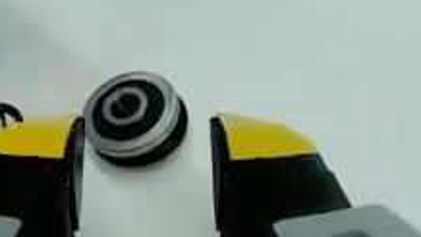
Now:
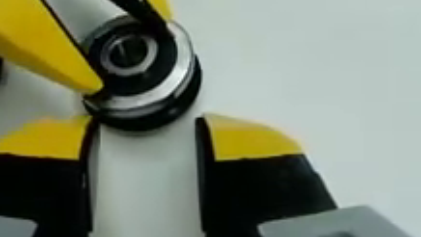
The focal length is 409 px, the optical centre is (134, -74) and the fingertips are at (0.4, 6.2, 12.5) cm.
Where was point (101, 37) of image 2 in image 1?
[102, 95]
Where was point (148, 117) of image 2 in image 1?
[146, 155]
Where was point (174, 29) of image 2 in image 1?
[158, 83]
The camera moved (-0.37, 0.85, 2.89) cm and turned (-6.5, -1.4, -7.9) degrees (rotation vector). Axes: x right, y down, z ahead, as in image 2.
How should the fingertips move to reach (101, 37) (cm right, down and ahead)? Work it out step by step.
In image 1: (102, 95)
Lens distortion: too large to triangulate
Depth ≈ 13.8 cm
Right of the camera ≈ -1.1 cm
Down from the camera ≈ 3.9 cm
From the fingertips = (right, down, depth) - fingertips = (-1.1, 3.9, 13.8) - (0.4, 6.2, 12.5) = (-1.5, -2.3, 1.3) cm
Would the fingertips close on that exact spot? no
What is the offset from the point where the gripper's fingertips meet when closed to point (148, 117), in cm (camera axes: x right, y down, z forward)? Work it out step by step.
In image 1: (146, 155)
Lens distortion: too large to triangulate
Depth ≈ 11.8 cm
Right of the camera ≈ 0.4 cm
Down from the camera ≈ 6.0 cm
From the fingertips = (right, down, depth) - fingertips = (0.4, 6.0, 11.8) - (0.4, 6.2, 12.5) = (0.0, -0.2, -0.7) cm
Would the fingertips close on that exact spot? yes
